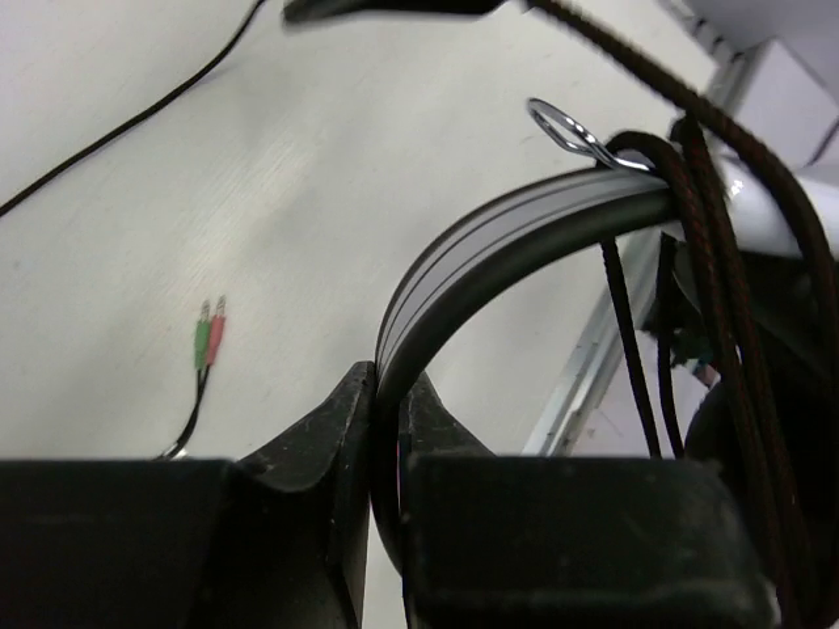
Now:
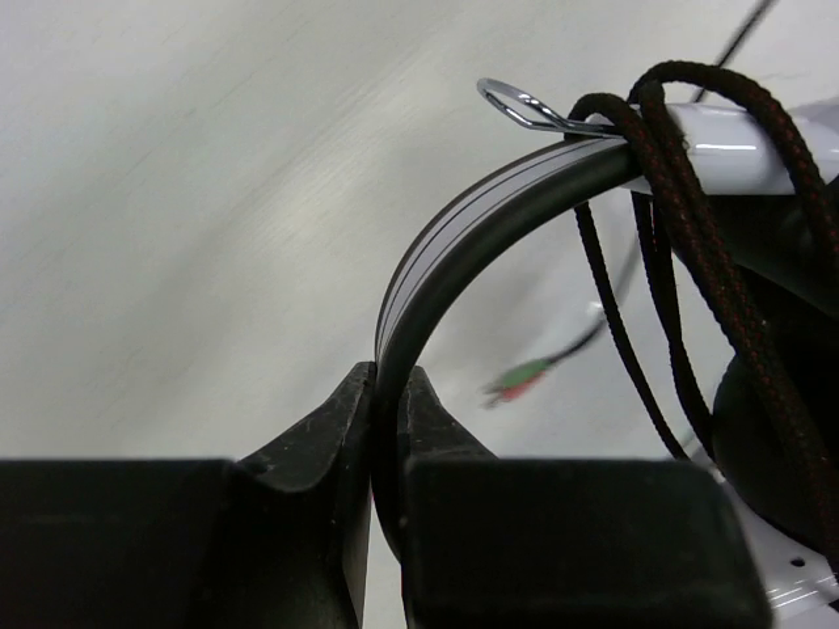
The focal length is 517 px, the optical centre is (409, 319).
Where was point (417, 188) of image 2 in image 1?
[254, 290]
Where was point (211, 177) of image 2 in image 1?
[56, 321]
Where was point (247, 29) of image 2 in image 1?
[67, 185]
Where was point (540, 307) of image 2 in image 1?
hidden
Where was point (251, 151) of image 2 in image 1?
[91, 290]
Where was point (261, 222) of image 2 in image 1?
[113, 350]
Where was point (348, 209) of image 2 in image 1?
[194, 321]
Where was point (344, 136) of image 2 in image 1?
[177, 260]
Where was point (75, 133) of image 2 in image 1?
out of view
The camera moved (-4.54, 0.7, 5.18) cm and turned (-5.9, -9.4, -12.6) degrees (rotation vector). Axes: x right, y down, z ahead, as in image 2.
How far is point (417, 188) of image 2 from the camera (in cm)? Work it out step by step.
Match in image 1: (254, 290)
Lens distortion: small
Corrected for the turn = (254, 290) rotated by (5.9, 9.4, 12.6) degrees = (356, 215)
Shift in x = 356 − 417 = -61 px
Pixels from centre = 356 − 409 = -53 px
Depth = (focal length × move right − pixels from centre × move ahead) / shift = (517 × (-4.54) − (-53) × 5.18) / (-61) = (-2347.18 − (-274.54)) / (-61) = -2072.64 / (-61) = 34.0 cm
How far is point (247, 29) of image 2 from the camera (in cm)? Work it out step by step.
Match in image 1: (67, 185)
Lens distortion: small
Corrected for the turn = (67, 185) rotated by (5.9, 9.4, 12.6) degrees = (207, 81)
Shift in y = 81 − 29 = 52 px
Pixels from centre = 81 − 319 = -238 px
Depth = (focal length × move down − pixels from centre × move ahead) / shift = (517 × 0.7 − (-238) × 5.18) / 52 = (361.9 − (-1232.84)) / 52 = 1594.74 / 52 = 30.7 cm
